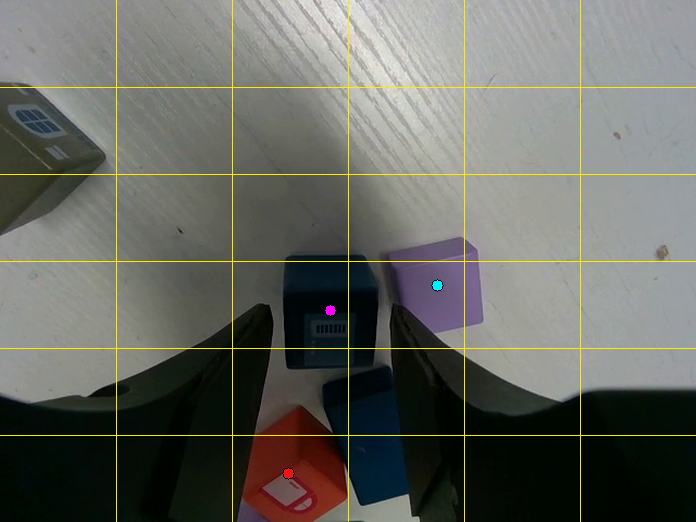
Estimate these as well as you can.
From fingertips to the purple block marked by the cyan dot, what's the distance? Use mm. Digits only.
39
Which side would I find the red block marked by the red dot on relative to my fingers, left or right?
left
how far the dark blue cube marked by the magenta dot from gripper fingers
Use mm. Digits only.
18
